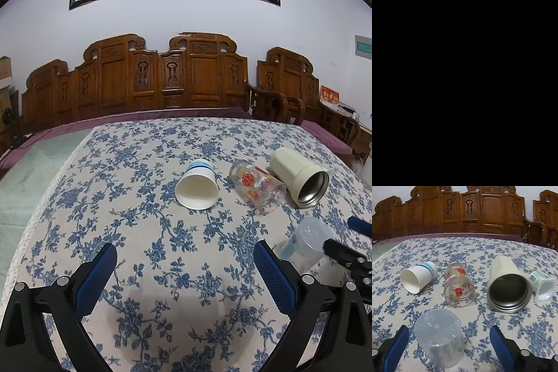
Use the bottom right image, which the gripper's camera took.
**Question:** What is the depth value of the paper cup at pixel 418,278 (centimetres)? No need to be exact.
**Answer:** Roughly 27 centimetres.

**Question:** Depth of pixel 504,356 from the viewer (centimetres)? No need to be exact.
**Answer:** Depth: 8 centimetres.

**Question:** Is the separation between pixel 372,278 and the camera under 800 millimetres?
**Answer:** Yes.

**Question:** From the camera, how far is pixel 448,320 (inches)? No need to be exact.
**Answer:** Close to 6 inches.

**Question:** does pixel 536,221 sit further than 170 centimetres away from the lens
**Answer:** No.

